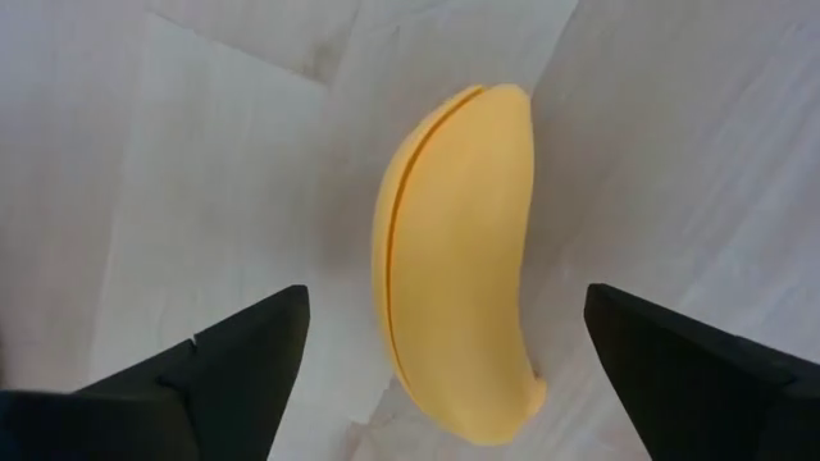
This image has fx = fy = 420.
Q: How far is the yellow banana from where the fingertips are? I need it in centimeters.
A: roughly 2.7 centimeters
